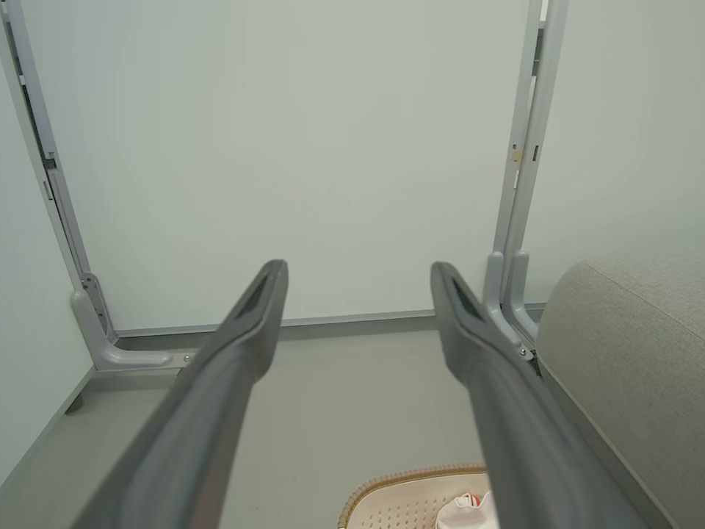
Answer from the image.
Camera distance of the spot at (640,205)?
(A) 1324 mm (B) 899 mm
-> B
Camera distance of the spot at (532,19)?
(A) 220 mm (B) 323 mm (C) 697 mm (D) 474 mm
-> C
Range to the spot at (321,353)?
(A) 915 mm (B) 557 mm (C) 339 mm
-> A
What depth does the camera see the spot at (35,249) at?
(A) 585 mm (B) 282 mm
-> A
